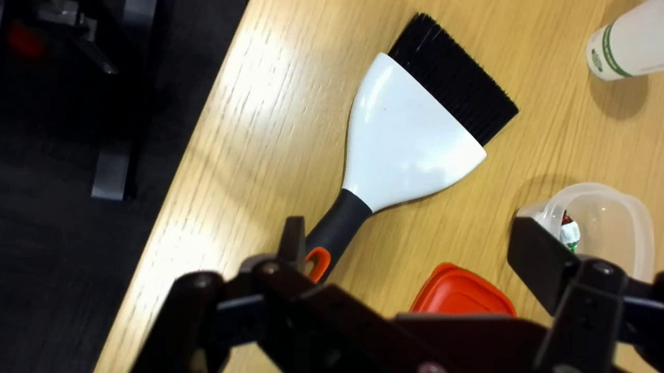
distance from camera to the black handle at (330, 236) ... 34.1 centimeters
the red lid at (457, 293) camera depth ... 38.9 centimeters
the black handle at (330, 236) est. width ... 3.4 centimeters
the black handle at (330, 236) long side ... 7.0 centimeters
